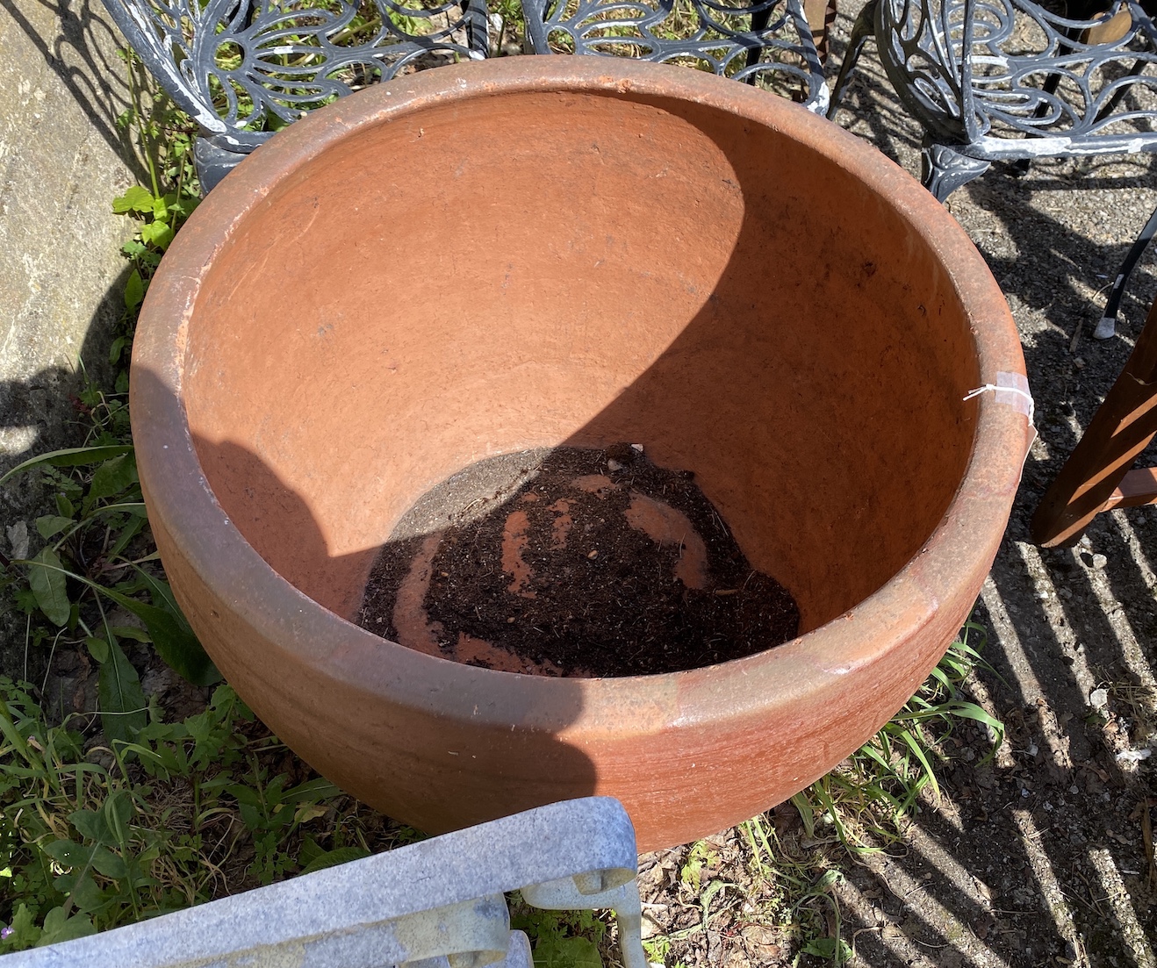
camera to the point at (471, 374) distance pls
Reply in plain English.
The point at (471, 374) is at a depth of 4.9 feet.
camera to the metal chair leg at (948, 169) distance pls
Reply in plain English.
The metal chair leg at (948, 169) is at a depth of 4.8 feet.
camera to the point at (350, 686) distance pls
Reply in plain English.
The point at (350, 686) is at a depth of 3.1 feet.
